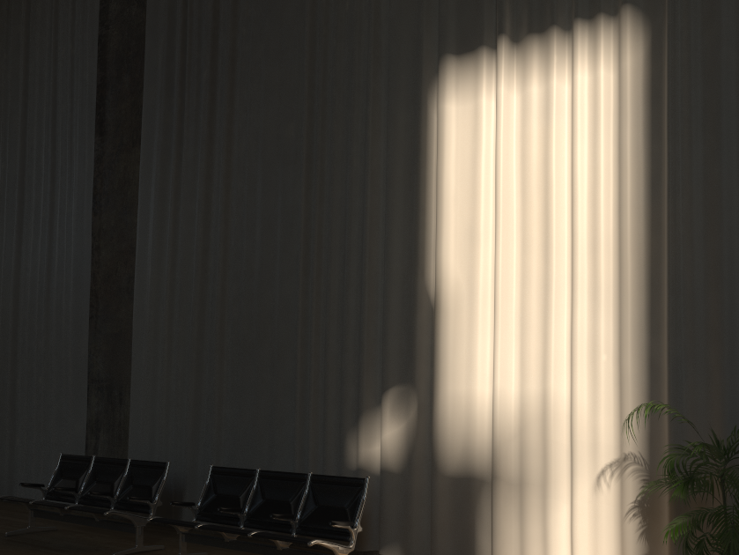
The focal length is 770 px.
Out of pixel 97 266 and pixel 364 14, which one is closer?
pixel 364 14

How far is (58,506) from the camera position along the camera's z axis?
7196 mm

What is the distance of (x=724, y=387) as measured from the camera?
5.16 meters

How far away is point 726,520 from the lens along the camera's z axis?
14.4 feet

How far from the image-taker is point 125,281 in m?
9.61

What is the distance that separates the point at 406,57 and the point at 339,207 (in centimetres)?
147

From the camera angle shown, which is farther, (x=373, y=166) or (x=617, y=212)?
(x=373, y=166)

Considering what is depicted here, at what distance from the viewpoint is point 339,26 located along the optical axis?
782cm

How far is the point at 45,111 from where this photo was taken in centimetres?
1078

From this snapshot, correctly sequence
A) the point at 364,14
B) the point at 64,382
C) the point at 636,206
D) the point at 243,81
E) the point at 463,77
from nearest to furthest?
the point at 636,206 < the point at 463,77 < the point at 364,14 < the point at 243,81 < the point at 64,382

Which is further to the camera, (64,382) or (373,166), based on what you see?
(64,382)

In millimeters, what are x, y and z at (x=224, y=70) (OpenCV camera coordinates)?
(-1568, -2214, 8819)

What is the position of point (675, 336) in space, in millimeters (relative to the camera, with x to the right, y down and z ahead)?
(2161, 410, 5384)

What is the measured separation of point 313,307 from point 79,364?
388cm

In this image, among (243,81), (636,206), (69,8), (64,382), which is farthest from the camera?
(69,8)

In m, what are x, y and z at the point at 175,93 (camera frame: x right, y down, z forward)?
(-2.19, -2.05, 9.20)

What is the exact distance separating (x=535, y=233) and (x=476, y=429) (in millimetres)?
1662

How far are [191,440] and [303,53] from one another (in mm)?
4153

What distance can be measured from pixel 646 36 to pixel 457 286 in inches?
93.4

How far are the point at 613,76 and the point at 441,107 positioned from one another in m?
1.48

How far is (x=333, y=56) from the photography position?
779 cm

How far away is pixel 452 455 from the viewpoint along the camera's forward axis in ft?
20.9

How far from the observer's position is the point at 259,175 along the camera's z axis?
8.20 metres
